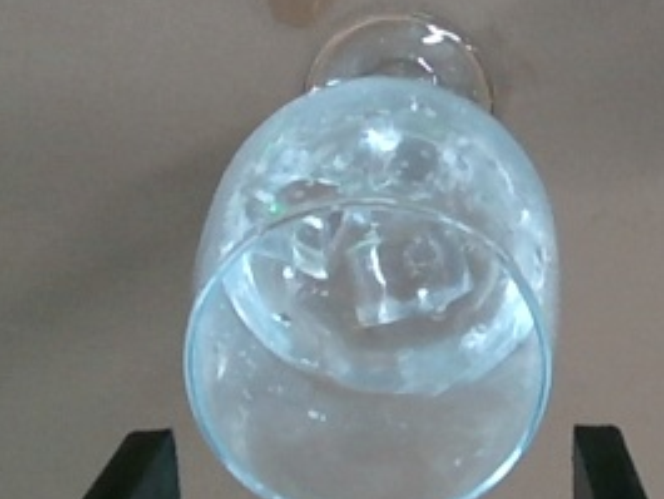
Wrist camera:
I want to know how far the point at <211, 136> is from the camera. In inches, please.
14.4in
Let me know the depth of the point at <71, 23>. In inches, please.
14.0in
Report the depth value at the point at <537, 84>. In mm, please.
344mm
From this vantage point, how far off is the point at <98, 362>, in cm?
40.6cm
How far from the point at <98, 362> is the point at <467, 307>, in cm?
23.7cm
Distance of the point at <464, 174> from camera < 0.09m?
no
